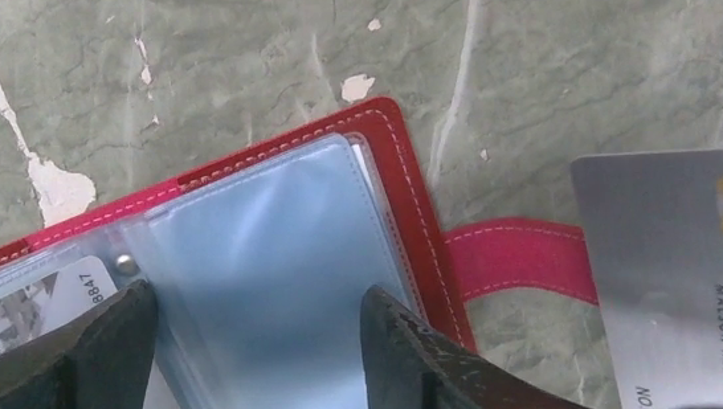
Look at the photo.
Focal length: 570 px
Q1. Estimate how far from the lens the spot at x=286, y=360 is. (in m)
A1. 0.156

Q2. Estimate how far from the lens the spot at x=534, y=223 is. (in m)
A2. 0.163

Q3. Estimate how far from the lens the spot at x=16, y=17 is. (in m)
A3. 0.126

